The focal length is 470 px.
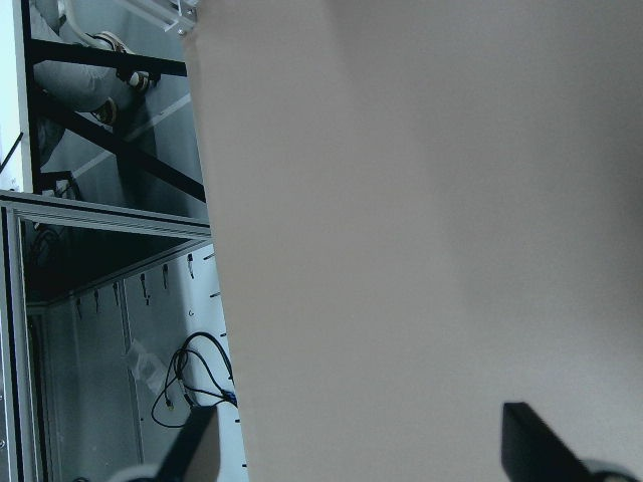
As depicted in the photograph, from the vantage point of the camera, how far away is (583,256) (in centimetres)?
34.1

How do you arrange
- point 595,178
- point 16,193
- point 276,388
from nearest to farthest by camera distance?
point 595,178, point 276,388, point 16,193

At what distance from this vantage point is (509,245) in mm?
370

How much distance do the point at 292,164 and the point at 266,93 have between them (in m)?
0.100

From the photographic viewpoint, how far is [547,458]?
0.105 metres

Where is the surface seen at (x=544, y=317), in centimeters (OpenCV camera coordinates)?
(16.5, 5.5, 34.8)

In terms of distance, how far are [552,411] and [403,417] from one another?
116 mm

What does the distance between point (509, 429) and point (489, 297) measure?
261 mm

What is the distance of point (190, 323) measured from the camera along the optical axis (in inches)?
50.15

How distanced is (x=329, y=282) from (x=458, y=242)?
0.132 meters

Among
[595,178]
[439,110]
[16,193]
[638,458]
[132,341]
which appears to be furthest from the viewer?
[132,341]

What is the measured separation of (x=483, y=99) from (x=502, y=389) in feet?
0.783

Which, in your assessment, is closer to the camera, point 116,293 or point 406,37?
point 406,37

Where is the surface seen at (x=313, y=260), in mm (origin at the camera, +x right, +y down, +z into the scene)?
(-8, 17, 473)

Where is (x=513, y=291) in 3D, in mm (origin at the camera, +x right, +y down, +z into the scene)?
(149, 37, 362)

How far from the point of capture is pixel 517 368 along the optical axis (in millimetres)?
352

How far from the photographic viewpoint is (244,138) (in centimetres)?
55.5

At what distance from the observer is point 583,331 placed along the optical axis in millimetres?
332

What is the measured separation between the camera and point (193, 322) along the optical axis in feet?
4.158

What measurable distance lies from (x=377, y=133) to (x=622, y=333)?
26.5 cm

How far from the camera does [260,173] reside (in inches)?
20.98

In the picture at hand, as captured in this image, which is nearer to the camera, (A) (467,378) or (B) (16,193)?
(A) (467,378)

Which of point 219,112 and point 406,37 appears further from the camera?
point 219,112
